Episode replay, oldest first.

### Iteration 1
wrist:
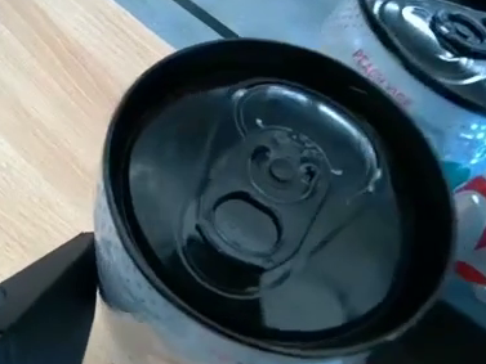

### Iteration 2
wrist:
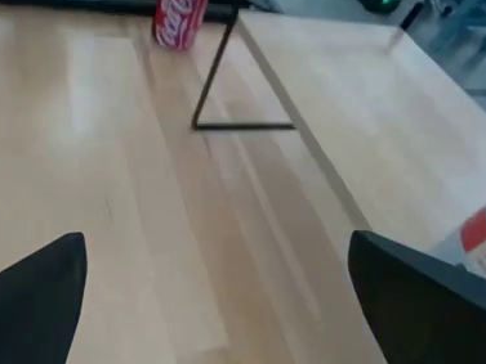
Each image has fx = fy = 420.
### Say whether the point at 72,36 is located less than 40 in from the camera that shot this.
Yes

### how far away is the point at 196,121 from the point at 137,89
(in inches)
3.4 in

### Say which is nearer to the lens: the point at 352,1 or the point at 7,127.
The point at 7,127

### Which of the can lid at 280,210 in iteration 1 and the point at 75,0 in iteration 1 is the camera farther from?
The point at 75,0 in iteration 1

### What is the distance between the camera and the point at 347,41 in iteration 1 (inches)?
7.0 in

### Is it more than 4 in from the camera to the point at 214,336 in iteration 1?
No

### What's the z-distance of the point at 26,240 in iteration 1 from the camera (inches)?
7.5 in

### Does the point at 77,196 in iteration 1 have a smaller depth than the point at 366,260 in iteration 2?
No

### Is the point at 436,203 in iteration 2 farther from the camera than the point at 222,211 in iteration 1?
Yes

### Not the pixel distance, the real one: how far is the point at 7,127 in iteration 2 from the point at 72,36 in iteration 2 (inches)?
7.5 in

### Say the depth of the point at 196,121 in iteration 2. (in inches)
18.7 in

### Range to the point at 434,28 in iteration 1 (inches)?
7.1 in

